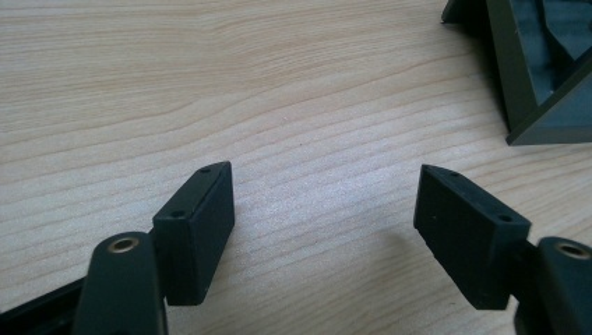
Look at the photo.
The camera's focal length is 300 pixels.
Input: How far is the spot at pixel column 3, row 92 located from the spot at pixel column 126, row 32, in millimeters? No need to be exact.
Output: ~58 mm
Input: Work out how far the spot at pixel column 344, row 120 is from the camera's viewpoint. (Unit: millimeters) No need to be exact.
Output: ~136 mm
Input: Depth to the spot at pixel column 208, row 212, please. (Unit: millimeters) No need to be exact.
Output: ~72 mm
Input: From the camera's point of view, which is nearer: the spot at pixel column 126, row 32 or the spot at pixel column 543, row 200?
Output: the spot at pixel column 543, row 200
